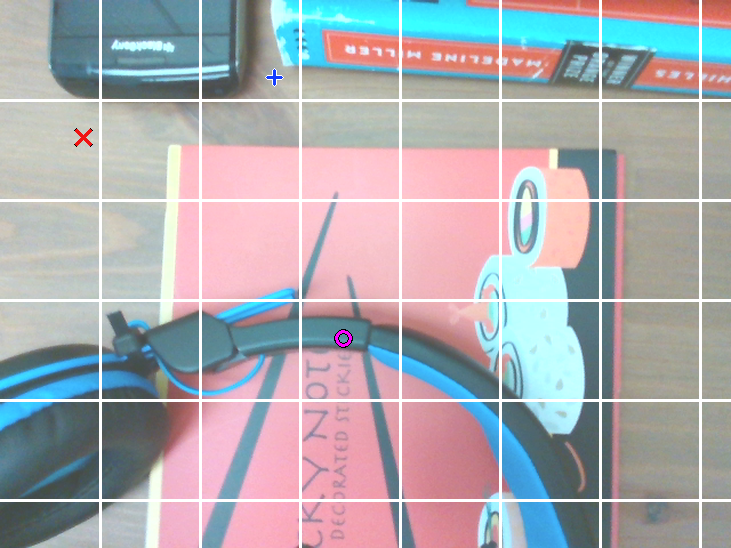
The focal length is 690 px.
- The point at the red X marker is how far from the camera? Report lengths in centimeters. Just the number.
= 21
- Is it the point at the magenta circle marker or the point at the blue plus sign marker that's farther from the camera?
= point at the blue plus sign marker
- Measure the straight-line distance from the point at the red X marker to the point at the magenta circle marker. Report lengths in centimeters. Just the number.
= 11
